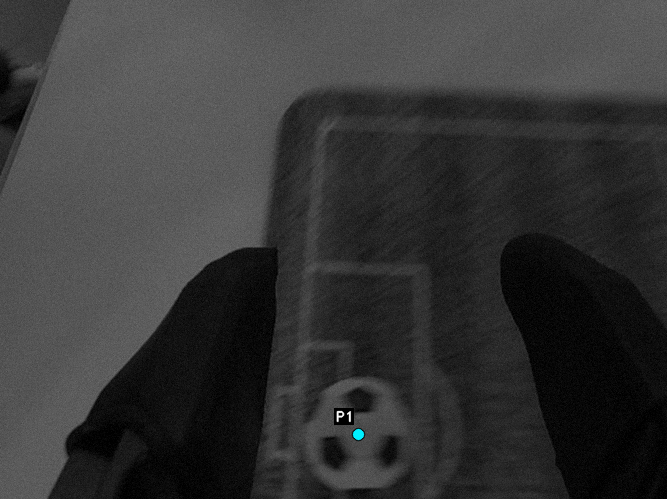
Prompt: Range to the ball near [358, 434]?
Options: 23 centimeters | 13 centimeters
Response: 13 centimeters

